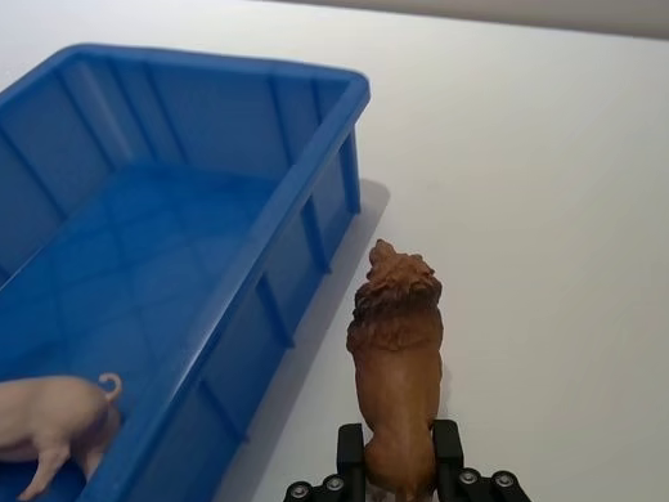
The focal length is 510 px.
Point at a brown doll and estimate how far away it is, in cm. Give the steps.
Pixel: (395, 345)
Edges: (390, 493), (397, 251)
Apparent size = sqrt((397 - 390)^2 + (493 - 251)^2) = 242 px
Real size: about 7.9 cm
Distance from the camera = focal length * real size / apparent size = 510 * 7.9 / 242 = 16.6 cm
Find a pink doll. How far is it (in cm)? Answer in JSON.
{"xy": [37, 420], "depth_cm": 18.1}
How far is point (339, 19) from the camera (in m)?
0.447
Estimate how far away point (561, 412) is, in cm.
20.9
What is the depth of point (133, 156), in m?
0.318
